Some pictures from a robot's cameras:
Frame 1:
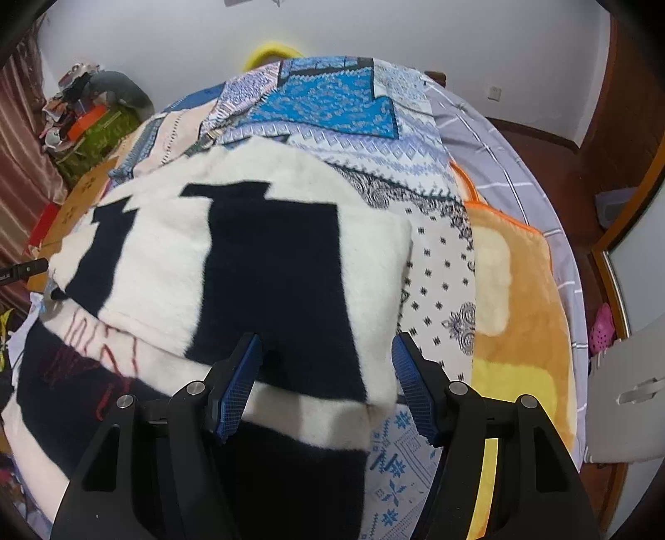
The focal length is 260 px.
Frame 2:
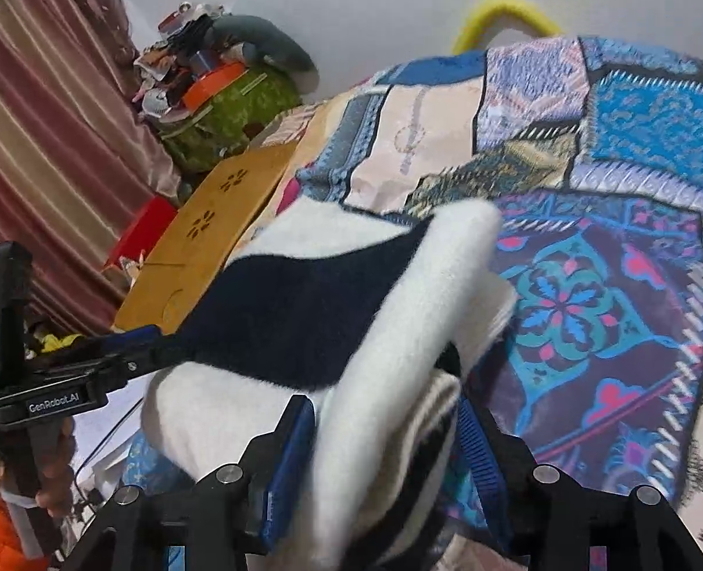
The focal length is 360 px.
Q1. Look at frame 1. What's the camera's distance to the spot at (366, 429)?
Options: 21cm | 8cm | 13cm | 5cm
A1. 13cm

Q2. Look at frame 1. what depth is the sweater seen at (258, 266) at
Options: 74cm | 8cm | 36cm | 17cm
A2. 17cm

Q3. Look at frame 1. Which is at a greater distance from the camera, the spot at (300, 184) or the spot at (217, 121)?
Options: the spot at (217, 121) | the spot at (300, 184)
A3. the spot at (217, 121)

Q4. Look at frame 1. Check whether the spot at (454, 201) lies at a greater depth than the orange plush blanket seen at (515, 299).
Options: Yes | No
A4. Yes

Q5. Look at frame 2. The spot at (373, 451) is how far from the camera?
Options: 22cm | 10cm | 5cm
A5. 10cm

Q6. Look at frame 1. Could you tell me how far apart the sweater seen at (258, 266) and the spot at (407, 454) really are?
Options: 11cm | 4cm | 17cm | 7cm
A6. 17cm

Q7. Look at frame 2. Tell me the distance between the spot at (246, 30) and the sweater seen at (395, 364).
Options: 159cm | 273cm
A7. 159cm

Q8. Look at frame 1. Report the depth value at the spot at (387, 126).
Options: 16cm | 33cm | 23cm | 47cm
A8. 33cm

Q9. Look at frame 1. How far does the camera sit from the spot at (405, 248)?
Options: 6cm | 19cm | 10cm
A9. 19cm

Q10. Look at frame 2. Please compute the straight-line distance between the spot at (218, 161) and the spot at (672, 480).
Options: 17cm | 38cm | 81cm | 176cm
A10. 176cm

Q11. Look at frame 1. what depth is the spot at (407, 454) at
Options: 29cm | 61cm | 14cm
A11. 14cm

